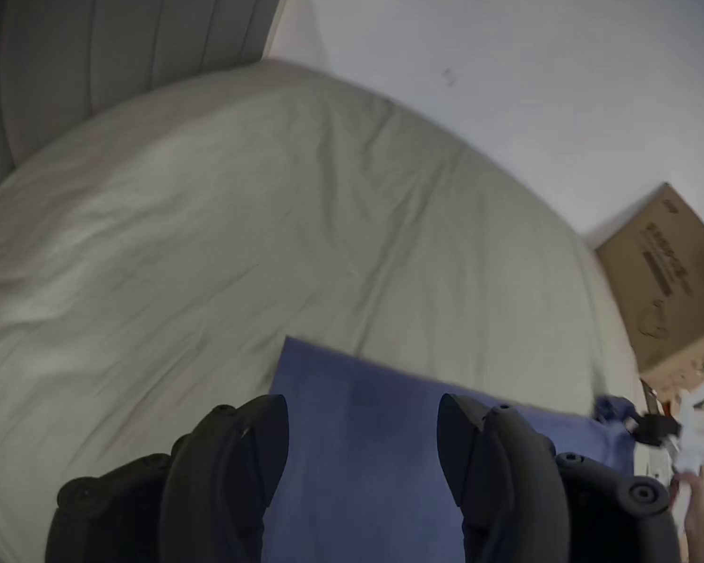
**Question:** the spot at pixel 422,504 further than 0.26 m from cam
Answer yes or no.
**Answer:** No

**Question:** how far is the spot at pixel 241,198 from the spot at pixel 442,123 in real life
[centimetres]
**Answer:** 76.8

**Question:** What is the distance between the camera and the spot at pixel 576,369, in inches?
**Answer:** 12.2

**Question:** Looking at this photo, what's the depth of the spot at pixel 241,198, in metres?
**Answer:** 0.251

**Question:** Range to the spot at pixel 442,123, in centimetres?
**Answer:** 74.6

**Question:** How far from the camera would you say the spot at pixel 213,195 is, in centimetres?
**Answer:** 24.0

